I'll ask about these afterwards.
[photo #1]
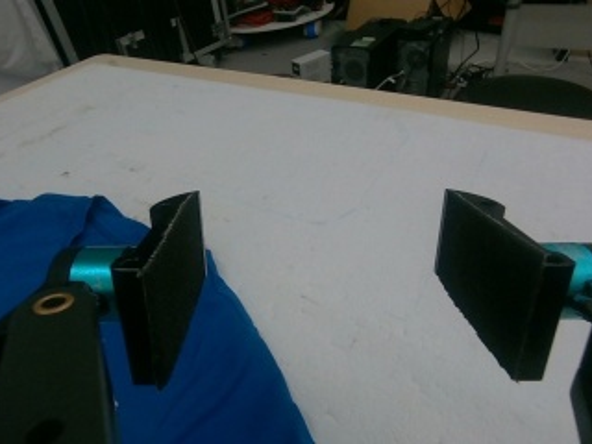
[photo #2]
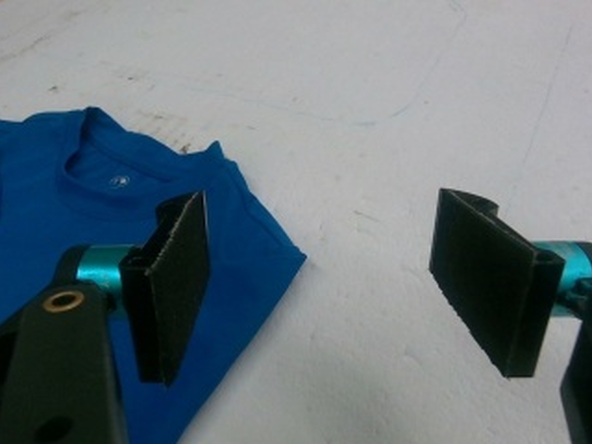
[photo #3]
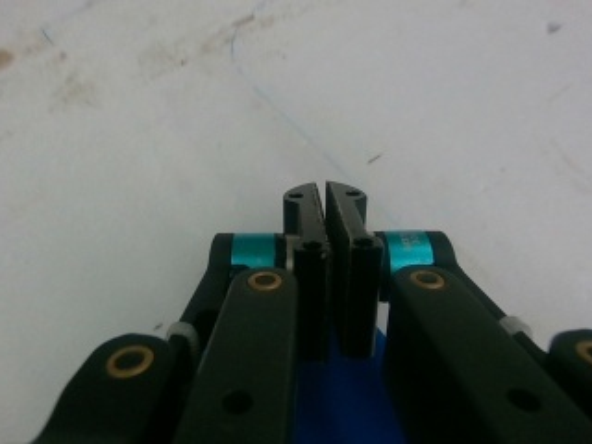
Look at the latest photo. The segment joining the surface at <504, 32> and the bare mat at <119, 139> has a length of sixteen centimetres.
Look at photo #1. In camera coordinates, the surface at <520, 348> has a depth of eight centimetres.
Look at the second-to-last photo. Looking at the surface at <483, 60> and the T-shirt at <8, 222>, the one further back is the surface at <483, 60>.
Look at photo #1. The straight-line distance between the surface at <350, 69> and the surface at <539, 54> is one hundred eleven centimetres.
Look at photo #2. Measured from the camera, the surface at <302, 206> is twenty-two centimetres away.
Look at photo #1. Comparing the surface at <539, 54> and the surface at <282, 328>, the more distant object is the surface at <539, 54>.
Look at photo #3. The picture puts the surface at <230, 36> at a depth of seventeen centimetres.
